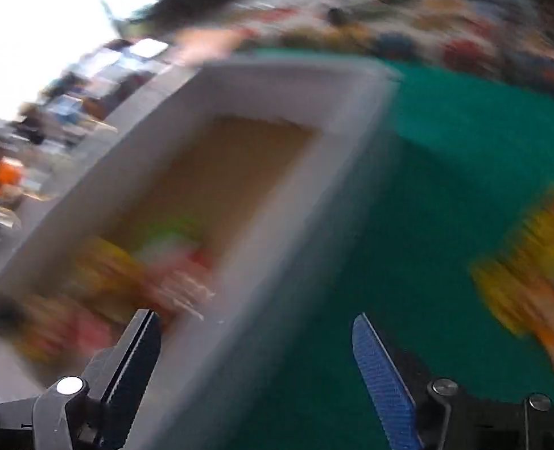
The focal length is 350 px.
Could you work out the distance between the white box at x=286, y=218 and the point at x=248, y=283? Report lengths in mm. Leave out the unit. Don't guess: give null if it isn't shown.
56
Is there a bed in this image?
no
Find the green tablecloth. Give the pixel, then the depth in mm. Don't guess: give null if it isn't shown.
x=457, y=166, 365 mm
